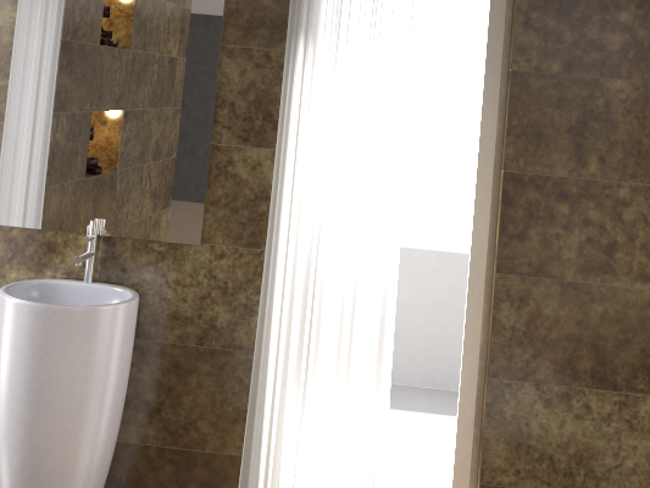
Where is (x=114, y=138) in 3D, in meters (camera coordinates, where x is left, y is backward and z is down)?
(0.77, -3.86, -0.38)

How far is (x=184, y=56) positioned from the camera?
379 centimetres

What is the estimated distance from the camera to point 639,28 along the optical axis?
143 inches

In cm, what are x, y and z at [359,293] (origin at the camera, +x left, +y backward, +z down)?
(-12, -385, 16)

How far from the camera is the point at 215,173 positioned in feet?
12.6

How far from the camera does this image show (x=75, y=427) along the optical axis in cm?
360

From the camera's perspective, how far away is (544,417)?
3.85 meters

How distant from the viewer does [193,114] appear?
3.82m

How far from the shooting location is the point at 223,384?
3945 millimetres

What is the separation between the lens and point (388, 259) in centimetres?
378

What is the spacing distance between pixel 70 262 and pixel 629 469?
208 cm

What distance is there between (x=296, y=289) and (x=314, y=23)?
0.94 metres

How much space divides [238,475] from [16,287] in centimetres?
102

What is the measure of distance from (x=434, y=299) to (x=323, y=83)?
2.92 meters

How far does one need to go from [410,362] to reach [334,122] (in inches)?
118

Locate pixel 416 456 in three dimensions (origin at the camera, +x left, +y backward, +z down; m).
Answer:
(-0.44, -5.32, 0.97)

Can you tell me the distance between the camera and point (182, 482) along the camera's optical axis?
4.01 m

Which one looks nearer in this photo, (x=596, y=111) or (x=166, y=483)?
(x=596, y=111)

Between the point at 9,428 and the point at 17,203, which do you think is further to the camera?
the point at 17,203

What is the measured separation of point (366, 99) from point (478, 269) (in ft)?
2.41

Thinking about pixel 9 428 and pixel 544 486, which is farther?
pixel 544 486
